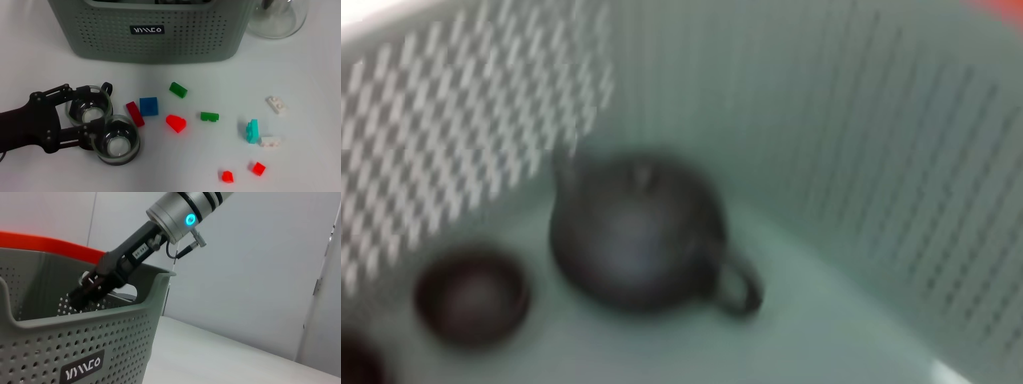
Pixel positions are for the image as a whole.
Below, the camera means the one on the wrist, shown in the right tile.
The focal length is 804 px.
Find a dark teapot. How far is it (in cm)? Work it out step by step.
Pixel: (639, 232)
Endpoints: (549, 228), (727, 234)
Span in the image = sqrt((727 - 549)^2 + (234 - 228)^2) = 178 px
Physical span ≈ 8.1 cm
Depth = focal length * physical span / span in the image = 804 * 8.1 / 178 = 36.6 cm
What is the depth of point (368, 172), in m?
0.32
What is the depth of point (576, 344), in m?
0.36
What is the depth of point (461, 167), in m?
0.35
